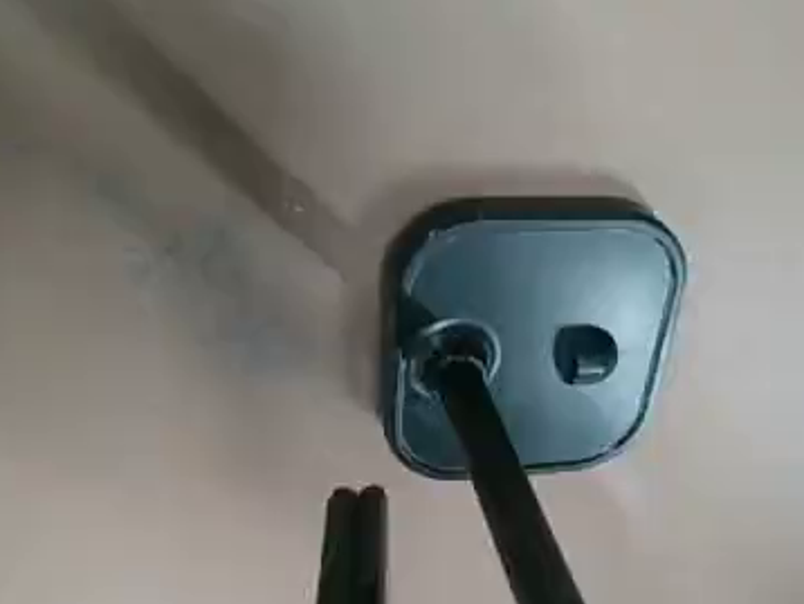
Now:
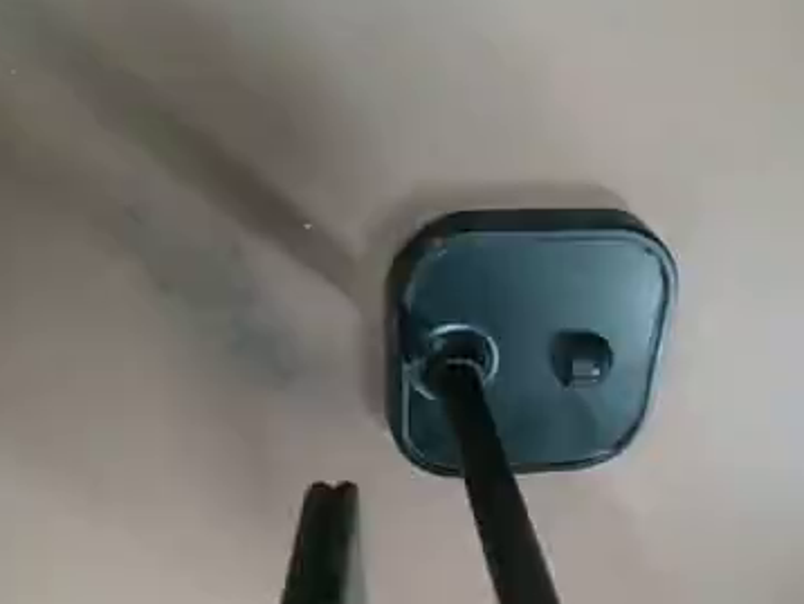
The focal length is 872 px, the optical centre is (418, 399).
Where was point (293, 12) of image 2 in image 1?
out of view
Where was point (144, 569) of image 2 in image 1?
[123, 557]
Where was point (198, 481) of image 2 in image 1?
[180, 470]
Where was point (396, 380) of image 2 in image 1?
[391, 377]
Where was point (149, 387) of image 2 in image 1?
[129, 374]
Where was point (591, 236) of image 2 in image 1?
[599, 226]
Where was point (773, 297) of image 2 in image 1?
[783, 293]
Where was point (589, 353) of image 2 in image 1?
[594, 350]
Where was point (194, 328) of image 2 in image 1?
[178, 315]
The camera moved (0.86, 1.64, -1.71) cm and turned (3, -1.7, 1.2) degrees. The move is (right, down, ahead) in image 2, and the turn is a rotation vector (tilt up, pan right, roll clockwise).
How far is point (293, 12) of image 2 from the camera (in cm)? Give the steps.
Match in image 1: out of view, so can't triangulate
Depth ≈ 29.9 cm
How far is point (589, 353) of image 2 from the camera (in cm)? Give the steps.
Match in image 1: (594, 350)
Lens distortion: small
Without the rotation = (594, 350) rotated by (-3, 1.7, -1.2) degrees = (620, 392)
Disparity in y = 392 - 353 = 39 px
Pixels from centre = 392 - 399 = -7 px
Depth = (focal length · move down - pixels from centre · move ahead) / disparity = (872 · 1.64 - (-7) · (-1.71)) / 39 = (1430.08 - 11.97) / 39 = 1418.11 / 39 = 36.4 cm
